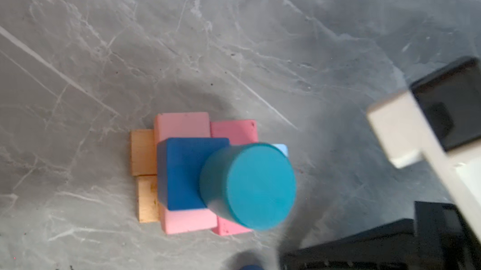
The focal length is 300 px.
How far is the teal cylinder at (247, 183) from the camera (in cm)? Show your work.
Actual size ≈ 2.8 cm
Edge pixels: (247, 144), (247, 227)
Size in pixels = 227 − 144 = 83 px
Depth = focal length × actual size ÷ size in pixels = 300 × 2.8 ÷ 83 = 10.1 cm
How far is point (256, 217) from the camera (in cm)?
10.8
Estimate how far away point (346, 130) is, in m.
0.233
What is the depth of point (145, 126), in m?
0.188
